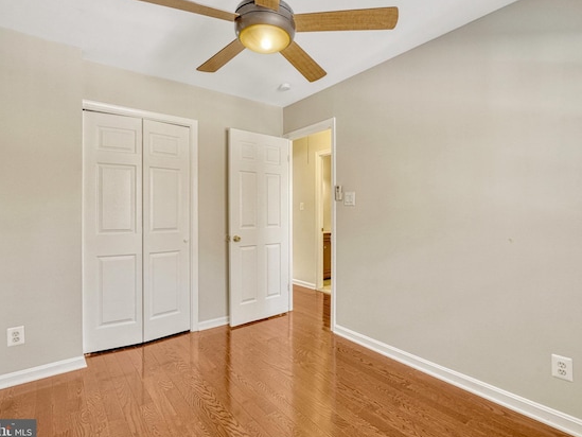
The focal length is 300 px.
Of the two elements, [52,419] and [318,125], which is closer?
[52,419]

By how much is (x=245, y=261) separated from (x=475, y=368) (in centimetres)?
226

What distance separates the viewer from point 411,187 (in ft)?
7.87

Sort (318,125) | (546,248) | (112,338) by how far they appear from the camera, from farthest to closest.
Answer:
(318,125), (112,338), (546,248)

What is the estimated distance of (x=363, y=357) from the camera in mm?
2539

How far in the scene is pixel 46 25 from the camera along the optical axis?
2.16 meters

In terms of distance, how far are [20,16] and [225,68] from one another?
4.50 ft

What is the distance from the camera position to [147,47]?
7.92ft

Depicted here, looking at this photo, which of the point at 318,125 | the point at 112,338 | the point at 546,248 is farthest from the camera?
the point at 318,125

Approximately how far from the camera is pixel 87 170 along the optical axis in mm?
2600

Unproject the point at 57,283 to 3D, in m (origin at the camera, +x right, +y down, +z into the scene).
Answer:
(-1.77, 0.49, 2.37)

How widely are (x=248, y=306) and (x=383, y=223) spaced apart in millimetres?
1728

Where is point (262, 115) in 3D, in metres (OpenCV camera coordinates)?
(-0.34, -1.23, 3.62)

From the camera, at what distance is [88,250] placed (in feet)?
8.59

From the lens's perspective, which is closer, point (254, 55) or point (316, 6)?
point (316, 6)

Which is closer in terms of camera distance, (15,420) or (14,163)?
(15,420)

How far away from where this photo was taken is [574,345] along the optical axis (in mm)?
1615

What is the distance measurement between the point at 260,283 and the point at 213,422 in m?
1.74

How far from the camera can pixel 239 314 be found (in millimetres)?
3269

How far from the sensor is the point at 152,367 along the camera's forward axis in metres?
2.43

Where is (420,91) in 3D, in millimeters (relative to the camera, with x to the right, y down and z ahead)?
(1018, -994, 2333)

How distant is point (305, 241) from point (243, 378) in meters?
2.82

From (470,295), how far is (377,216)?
0.94 m
